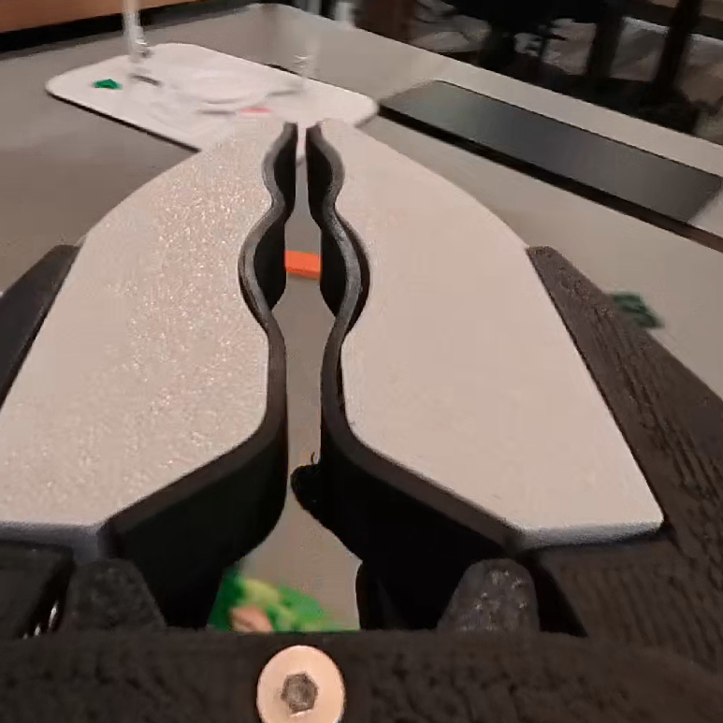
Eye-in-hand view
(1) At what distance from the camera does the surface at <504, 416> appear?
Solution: Around 0.079m.
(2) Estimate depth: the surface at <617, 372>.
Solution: Around 0.083m.
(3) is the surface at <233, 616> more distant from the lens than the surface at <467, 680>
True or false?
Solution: True.
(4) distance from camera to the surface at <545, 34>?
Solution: Around 1.891m.
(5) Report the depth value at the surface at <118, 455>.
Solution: Around 0.073m.
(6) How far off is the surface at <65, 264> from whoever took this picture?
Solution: Around 0.090m.
